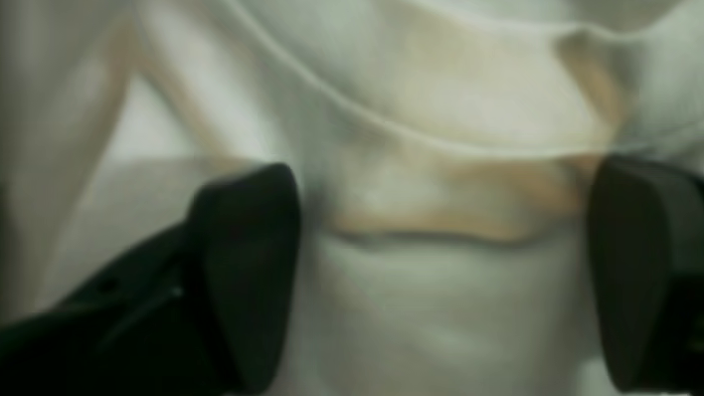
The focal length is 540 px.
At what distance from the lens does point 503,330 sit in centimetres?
11.0

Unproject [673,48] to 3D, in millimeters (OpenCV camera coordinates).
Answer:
(65, -31, 101)

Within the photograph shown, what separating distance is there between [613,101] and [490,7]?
0.106 feet

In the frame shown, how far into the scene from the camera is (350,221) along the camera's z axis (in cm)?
11.8

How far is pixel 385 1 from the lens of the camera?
0.115 metres

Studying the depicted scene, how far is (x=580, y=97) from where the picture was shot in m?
0.108

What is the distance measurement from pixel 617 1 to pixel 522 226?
0.051 m

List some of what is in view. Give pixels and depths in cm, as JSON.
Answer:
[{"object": "T-shirt", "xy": [449, 66], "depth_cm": 11.2}]

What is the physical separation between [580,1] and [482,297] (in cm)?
6.6

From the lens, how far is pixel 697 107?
10.2cm

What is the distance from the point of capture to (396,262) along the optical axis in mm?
116

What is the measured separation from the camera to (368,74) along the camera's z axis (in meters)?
0.115

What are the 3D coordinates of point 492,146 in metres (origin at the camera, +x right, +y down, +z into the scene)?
(0.029, -0.011, 0.108)

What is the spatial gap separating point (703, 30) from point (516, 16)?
0.039 metres

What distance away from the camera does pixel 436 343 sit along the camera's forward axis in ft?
0.367
